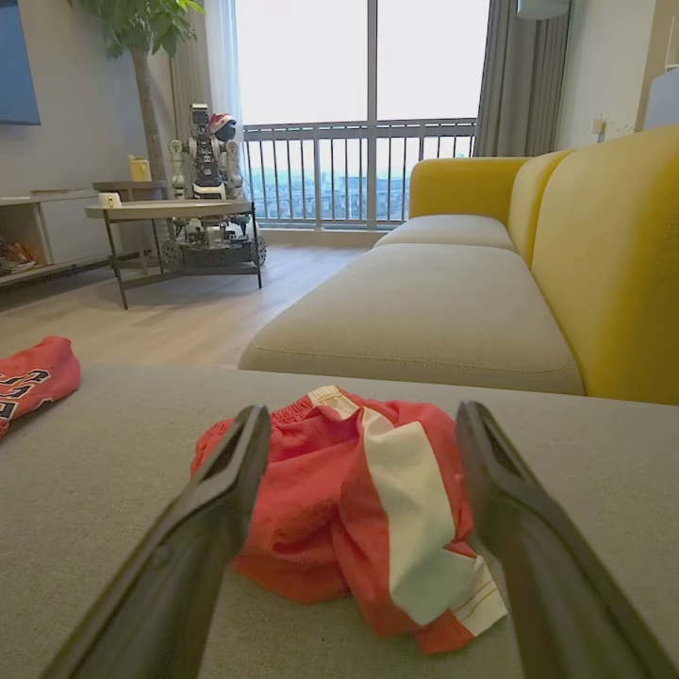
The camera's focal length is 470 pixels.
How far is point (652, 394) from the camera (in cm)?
62.3
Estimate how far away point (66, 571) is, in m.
0.287
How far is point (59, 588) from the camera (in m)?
0.277
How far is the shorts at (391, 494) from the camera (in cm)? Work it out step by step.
Actual size ≈ 12.0 cm
Endpoints: (363, 615), (414, 402)
Apparent size = sqrt((414 - 363)^2 + (615 - 402)^2) = 219 px
Depth = focal length * actual size / apparent size = 470 * 12.0 / 219 = 25.8 cm
